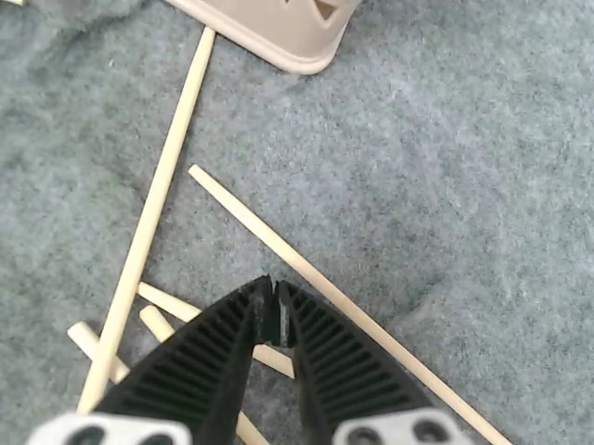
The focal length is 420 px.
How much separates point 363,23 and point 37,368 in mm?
188

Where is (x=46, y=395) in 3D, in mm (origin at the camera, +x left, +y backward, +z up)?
(77, -125, -52)

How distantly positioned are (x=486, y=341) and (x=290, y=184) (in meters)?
0.111

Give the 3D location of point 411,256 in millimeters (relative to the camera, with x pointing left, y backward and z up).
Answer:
(-46, -182, -15)

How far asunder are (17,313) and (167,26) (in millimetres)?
115

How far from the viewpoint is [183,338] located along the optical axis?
0.320 ft

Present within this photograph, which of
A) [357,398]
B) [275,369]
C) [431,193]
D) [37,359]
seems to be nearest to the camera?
[357,398]

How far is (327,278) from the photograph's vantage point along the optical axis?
0.540ft

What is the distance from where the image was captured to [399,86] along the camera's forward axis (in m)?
0.197

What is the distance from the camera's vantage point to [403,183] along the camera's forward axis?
188 mm

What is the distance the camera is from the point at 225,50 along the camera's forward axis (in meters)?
0.169

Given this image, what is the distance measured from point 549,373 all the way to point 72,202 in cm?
21.1

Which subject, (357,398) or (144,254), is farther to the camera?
(144,254)

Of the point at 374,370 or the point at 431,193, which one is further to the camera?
the point at 431,193

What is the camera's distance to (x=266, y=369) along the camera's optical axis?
0.490 ft

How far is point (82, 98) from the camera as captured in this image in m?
0.146

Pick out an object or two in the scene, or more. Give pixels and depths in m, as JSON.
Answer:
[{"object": "basket", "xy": [277, 32], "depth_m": 0.160}]

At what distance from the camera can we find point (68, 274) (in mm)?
133
